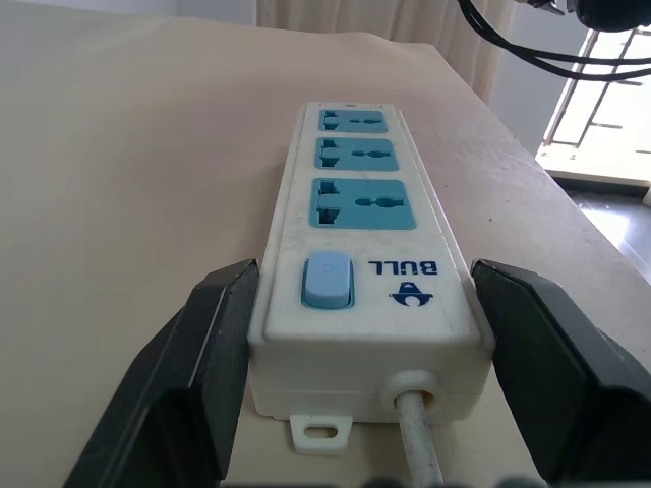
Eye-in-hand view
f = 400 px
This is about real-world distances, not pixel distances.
The segment joining the point at x=313, y=328 and the point at x=517, y=417 has a length of 5 cm.
Taking depth into account, the blue switch seen at x=327, y=281 and the point at x=422, y=428 are 4 cm apart.
The point at x=313, y=328 sits 9 cm from the camera.
From the lens, the blue switch seen at x=327, y=281 is about 9 cm away.
From the point at x=435, y=58 to the point at x=480, y=282 it is 46 cm.
The range from the camera to the point at x=493, y=140 is 28 cm.
